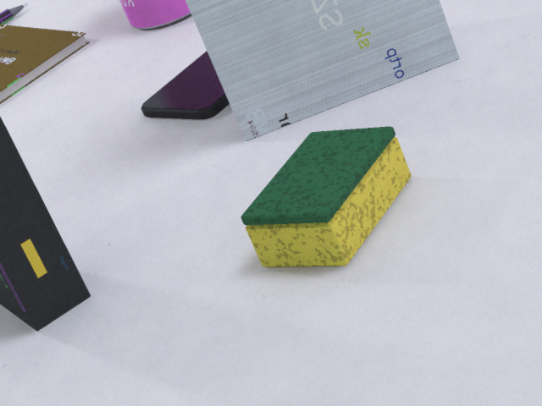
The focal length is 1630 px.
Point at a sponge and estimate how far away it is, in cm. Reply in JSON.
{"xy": [327, 198], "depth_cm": 88.1}
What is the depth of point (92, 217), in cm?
105.4
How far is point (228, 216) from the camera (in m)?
0.986
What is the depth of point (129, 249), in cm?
99.6
